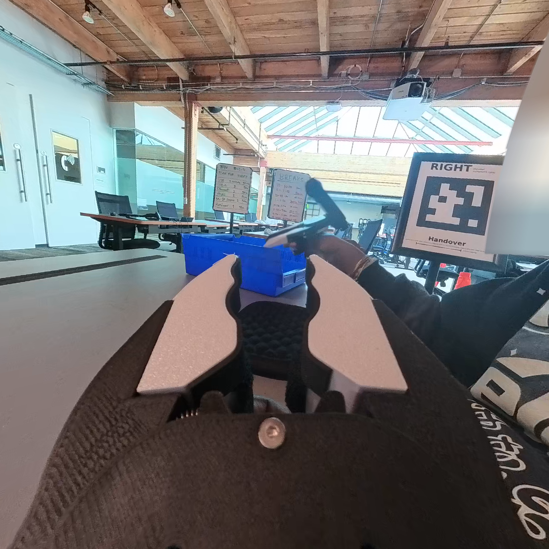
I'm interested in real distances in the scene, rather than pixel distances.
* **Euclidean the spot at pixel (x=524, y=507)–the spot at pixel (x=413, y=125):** 21 feet
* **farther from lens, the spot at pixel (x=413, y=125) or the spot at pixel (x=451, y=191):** the spot at pixel (x=413, y=125)
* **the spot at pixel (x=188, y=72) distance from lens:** 14 feet
